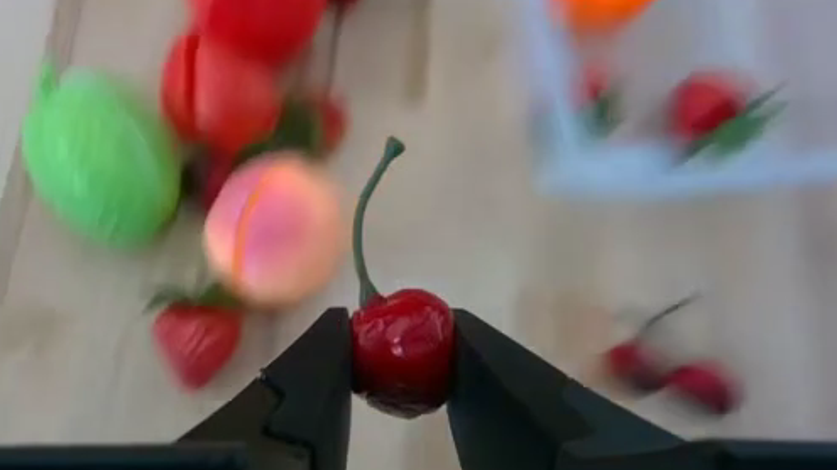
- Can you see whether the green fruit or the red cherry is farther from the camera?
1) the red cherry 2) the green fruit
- 2)
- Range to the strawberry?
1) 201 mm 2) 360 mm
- 1)
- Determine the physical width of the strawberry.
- 33 mm.
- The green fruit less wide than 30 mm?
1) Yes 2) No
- 2)
